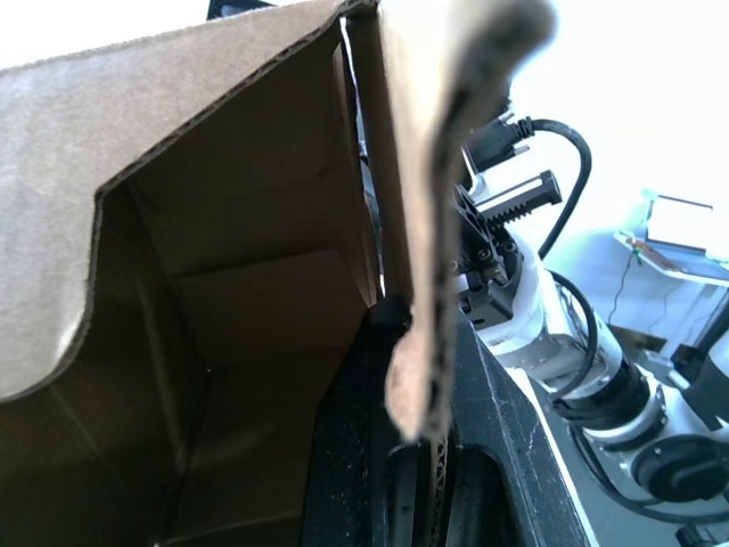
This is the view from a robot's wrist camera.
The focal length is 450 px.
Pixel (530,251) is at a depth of 0.23 m.
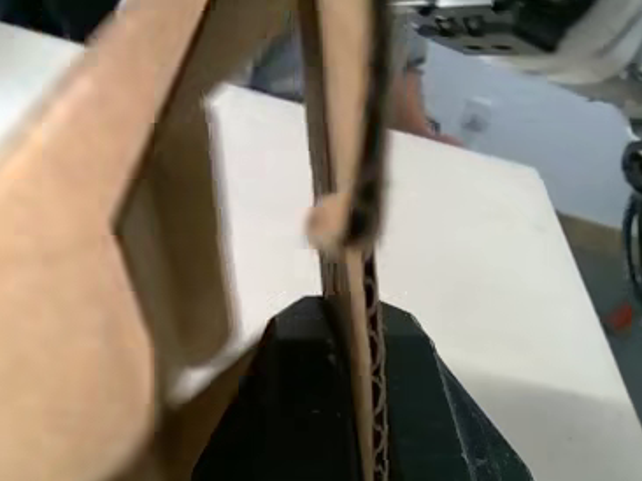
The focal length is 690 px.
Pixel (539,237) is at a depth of 0.59 m.
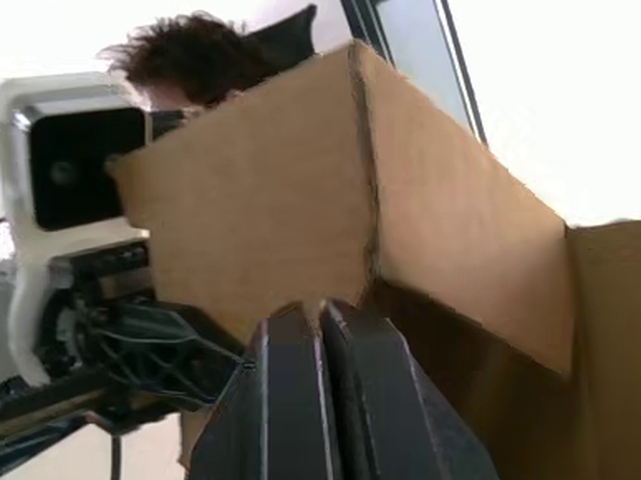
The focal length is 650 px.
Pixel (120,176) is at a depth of 0.19 m.
